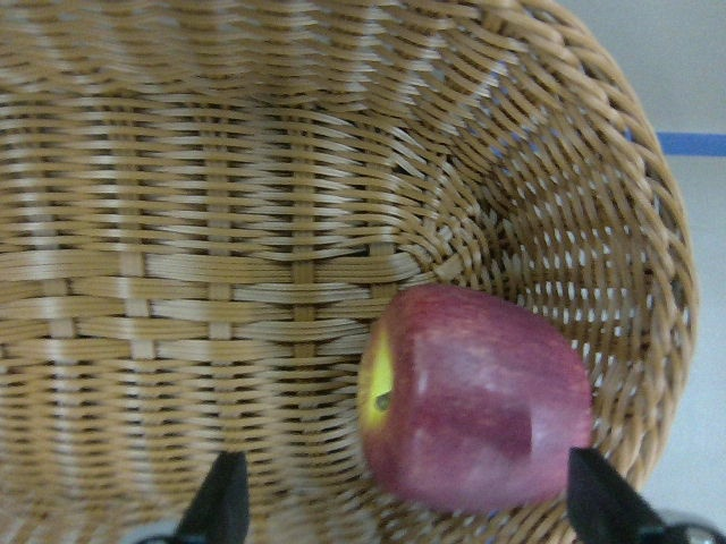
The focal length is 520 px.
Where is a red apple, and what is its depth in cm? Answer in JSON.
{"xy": [474, 410], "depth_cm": 16.8}
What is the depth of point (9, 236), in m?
0.203
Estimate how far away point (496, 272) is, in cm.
22.7
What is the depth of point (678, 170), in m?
0.245
